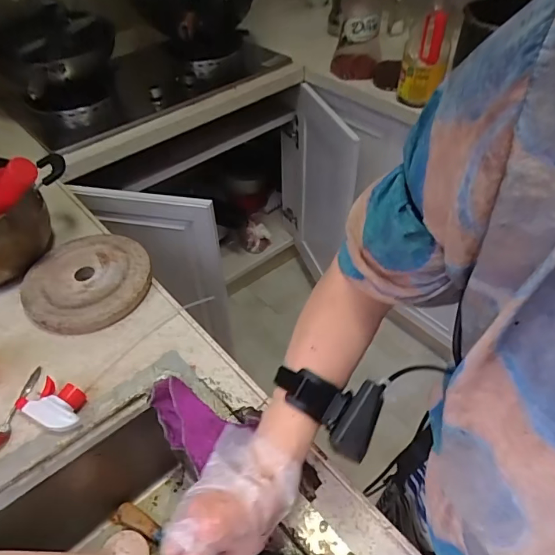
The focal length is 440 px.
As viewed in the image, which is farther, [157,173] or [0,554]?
[157,173]

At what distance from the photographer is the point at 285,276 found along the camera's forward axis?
81.87 inches

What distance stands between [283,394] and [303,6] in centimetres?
242.9

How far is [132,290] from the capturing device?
0.69 metres

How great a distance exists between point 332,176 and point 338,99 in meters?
0.23

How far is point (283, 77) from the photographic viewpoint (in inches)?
58.68

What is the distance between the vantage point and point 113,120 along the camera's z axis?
131.8cm

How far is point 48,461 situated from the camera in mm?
517

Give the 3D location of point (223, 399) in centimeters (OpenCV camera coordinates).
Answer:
(-7.2, 16.3, 57.2)

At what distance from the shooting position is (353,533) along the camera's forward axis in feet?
1.48

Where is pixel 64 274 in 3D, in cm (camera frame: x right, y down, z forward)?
(-35.7, -0.4, 72.3)

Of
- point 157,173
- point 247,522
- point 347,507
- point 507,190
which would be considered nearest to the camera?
point 507,190

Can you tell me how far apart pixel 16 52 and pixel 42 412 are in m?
0.98

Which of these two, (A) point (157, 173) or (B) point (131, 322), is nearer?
(B) point (131, 322)

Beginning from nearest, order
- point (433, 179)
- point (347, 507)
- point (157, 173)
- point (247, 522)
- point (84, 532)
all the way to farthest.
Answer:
point (433, 179) < point (247, 522) < point (347, 507) < point (84, 532) < point (157, 173)

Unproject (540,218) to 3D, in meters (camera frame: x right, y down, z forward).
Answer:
(0.128, -0.028, 0.225)

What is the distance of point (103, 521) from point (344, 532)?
38.1 cm

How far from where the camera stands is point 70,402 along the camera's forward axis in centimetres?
55.1

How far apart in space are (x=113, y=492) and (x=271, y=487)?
382mm

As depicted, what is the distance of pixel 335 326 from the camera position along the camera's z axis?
40.8 cm

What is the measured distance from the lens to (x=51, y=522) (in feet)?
1.88

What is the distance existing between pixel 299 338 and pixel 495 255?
199mm

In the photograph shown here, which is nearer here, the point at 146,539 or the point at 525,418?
the point at 525,418
